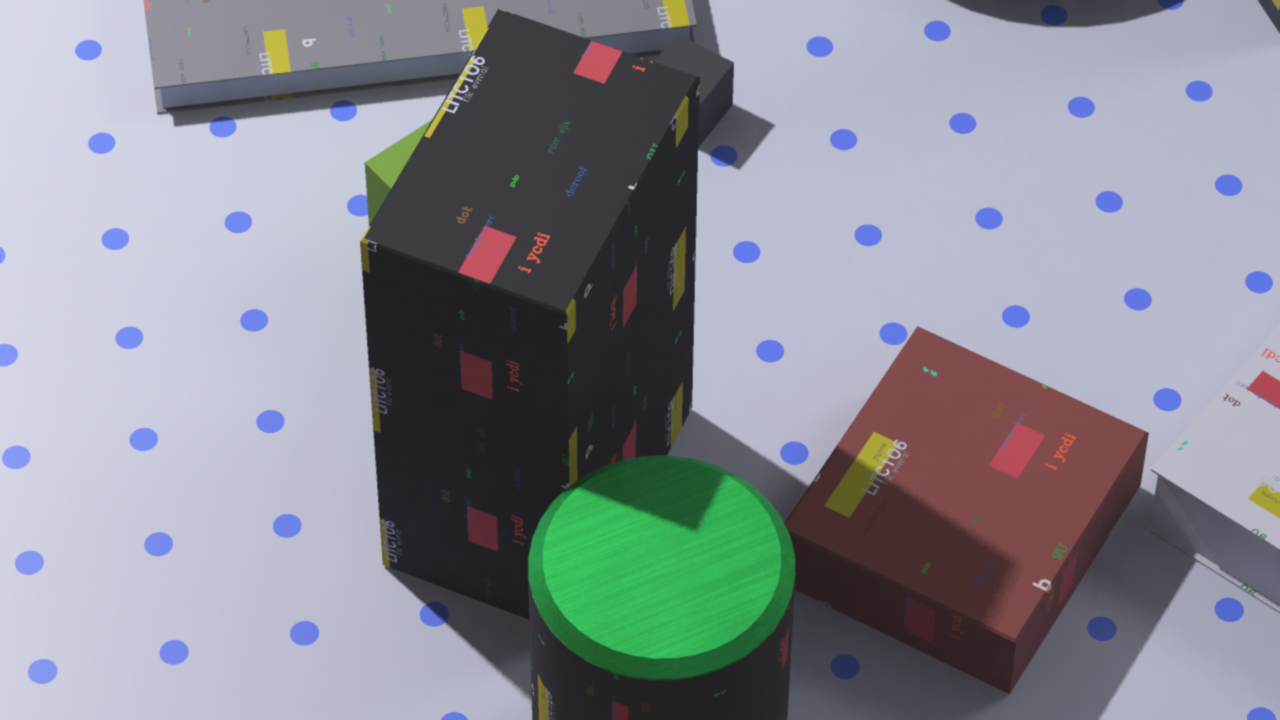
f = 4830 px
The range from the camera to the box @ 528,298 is 1.3 metres.
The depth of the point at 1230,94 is 1.6 metres.
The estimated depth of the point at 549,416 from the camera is 1.4 metres.
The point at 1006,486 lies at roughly 1.4 metres from the camera.
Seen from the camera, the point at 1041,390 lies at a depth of 1.5 metres.
